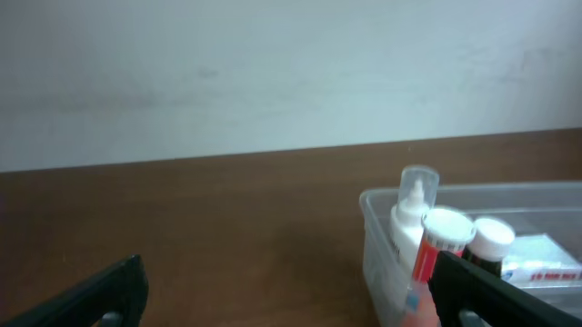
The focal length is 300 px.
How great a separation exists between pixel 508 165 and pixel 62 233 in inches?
30.46

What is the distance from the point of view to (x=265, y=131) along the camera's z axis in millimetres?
625

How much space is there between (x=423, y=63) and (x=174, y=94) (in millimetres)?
507

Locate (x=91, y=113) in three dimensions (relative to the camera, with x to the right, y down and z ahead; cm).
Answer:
(-38.3, -9.6, 55.7)

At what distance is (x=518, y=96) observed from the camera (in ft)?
2.239

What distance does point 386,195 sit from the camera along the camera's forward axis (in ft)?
1.035

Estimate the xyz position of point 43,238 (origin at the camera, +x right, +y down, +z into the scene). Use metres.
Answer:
(-0.343, 0.102, 0.402)

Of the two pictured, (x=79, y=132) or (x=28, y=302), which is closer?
(x=28, y=302)

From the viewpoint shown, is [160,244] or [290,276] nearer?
[290,276]

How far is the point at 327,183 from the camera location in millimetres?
525

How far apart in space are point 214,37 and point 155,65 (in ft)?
0.389

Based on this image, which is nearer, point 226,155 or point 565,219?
point 565,219

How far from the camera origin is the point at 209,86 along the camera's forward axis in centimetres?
56.7

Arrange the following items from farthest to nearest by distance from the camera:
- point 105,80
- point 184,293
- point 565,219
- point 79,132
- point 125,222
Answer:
1. point 79,132
2. point 105,80
3. point 125,222
4. point 565,219
5. point 184,293

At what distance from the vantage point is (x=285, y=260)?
364 millimetres

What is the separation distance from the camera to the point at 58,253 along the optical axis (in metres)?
0.375

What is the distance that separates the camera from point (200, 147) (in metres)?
0.620

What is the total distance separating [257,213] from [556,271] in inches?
14.23

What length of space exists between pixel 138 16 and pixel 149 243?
0.381m

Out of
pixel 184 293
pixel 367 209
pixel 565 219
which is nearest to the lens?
pixel 367 209

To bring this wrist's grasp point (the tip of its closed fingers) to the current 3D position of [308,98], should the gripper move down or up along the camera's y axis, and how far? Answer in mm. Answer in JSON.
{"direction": "up", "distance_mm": 169}

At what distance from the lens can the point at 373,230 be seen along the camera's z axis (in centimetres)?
27.1

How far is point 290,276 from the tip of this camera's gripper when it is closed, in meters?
0.265

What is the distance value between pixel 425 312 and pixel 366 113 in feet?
1.559

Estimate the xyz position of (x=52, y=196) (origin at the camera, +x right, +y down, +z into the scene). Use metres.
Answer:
(-0.408, 0.055, 0.496)

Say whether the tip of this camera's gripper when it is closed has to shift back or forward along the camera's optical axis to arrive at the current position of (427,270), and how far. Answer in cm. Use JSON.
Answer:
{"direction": "forward", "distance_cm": 12.3}

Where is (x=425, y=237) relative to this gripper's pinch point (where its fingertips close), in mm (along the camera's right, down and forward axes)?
(96, 19, 116)
